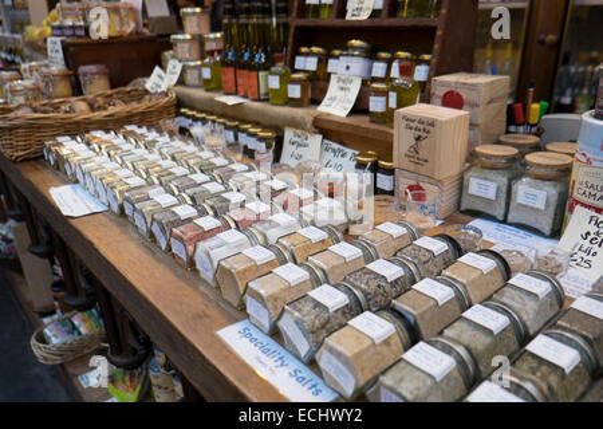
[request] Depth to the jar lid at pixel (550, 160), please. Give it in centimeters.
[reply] Close to 104.1 cm.
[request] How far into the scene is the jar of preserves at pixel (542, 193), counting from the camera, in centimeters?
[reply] It's about 103.8 cm away.
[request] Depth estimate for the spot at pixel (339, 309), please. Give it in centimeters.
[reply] Its depth is about 82.7 cm.
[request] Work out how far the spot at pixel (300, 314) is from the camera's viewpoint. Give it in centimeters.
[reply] The camera is 81.6 cm from the spot at pixel (300, 314).
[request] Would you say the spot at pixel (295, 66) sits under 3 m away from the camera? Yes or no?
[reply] yes
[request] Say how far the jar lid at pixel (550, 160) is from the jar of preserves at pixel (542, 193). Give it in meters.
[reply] 0.054 m or so.
